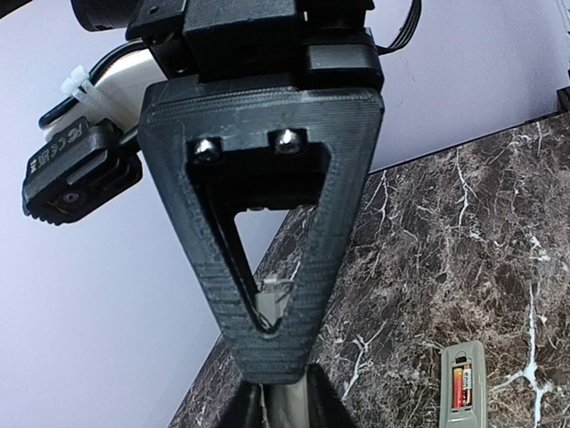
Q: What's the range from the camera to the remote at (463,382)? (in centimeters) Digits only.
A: 23.0
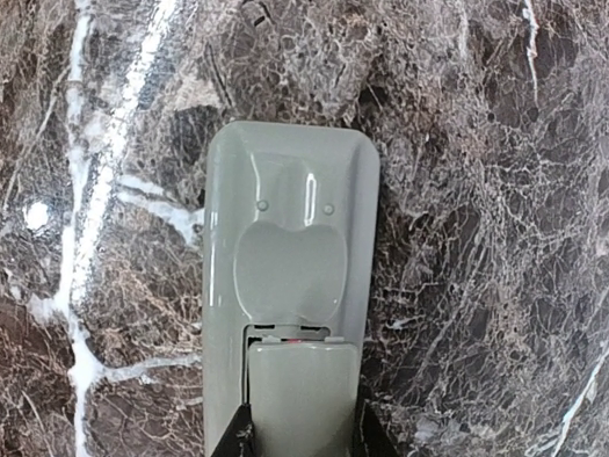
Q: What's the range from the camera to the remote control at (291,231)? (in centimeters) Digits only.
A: 10.4
